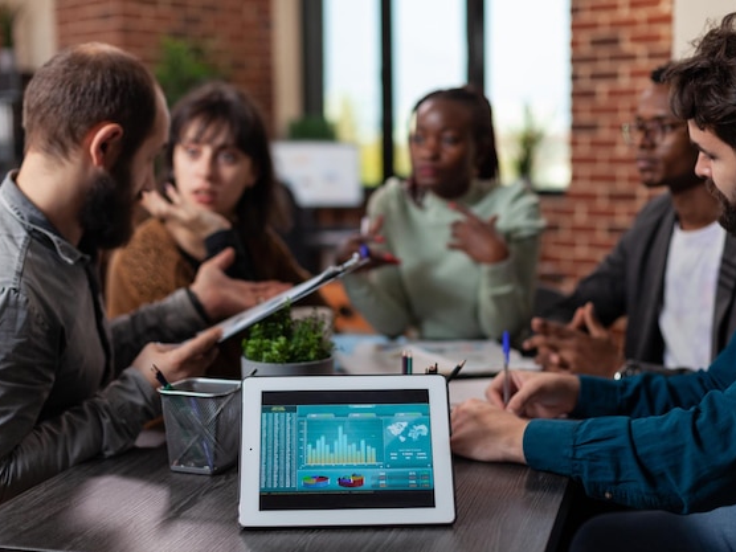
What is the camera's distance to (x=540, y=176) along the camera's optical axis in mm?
5706

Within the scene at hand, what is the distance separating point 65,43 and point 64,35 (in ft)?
0.17

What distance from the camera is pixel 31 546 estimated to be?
116 centimetres

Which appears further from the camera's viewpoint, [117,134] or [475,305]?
[475,305]

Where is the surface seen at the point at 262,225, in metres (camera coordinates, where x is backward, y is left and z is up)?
(-2.52, 0.27, 0.13)

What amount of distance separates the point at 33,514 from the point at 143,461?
0.24 meters

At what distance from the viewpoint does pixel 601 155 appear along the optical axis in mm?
5068

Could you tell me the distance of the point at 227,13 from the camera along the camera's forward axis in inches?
235

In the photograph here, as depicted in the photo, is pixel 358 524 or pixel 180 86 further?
pixel 180 86

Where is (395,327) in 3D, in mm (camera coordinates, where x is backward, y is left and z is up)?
(-2591, -71, -135)

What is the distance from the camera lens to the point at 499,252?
2.43m

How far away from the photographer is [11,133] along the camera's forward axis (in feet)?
14.4

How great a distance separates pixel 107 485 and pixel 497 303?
1.29m

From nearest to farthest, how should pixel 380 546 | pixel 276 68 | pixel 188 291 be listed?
pixel 380 546 < pixel 188 291 < pixel 276 68

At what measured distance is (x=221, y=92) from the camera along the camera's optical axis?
245 centimetres

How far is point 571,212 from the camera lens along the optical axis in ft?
17.2

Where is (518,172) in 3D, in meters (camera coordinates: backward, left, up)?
(-5.60, -0.85, 0.59)

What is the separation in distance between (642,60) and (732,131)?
3.67m

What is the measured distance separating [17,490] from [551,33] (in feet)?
15.9

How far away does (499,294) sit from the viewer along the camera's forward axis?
2.44 meters

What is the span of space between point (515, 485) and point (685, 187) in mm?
1274

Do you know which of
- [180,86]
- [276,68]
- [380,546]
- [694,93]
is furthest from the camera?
[276,68]

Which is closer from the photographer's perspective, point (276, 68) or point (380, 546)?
point (380, 546)
